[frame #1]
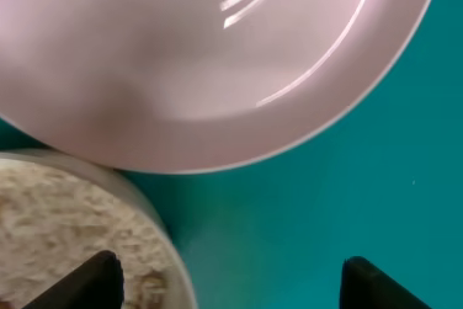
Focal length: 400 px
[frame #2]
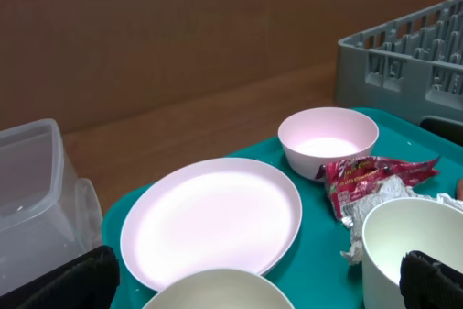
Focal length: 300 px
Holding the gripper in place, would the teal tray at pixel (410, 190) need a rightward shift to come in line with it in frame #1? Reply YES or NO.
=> NO.
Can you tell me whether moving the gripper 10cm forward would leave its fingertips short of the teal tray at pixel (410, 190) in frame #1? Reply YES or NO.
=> NO.
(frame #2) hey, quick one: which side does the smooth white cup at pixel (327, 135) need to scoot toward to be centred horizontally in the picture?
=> Left.
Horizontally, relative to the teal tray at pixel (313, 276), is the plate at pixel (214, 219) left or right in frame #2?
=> Left.
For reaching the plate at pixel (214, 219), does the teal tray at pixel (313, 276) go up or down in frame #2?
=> Up.
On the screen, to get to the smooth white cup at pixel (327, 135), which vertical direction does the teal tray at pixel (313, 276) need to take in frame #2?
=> Up.
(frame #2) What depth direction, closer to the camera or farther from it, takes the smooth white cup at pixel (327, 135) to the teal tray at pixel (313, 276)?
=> Closer.
